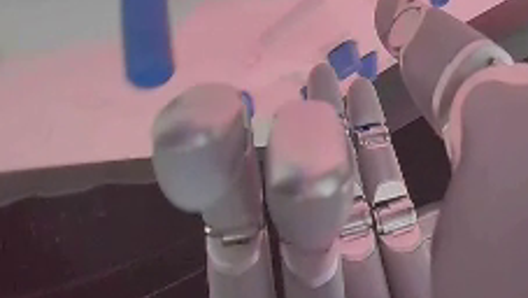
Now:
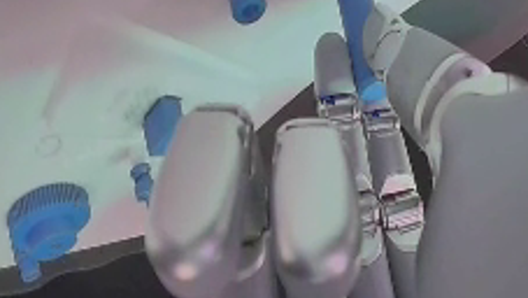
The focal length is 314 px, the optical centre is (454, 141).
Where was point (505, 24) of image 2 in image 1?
out of view
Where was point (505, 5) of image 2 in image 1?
out of view
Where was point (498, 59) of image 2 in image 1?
out of view
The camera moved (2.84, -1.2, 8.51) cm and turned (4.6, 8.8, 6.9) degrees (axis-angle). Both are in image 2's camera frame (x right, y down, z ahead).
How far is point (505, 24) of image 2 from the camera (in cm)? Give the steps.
Match in image 1: out of view, so can't triangulate
Depth ≈ 47.9 cm
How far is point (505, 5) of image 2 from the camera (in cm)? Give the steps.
Match in image 1: out of view, so can't triangulate
Depth ≈ 39.6 cm
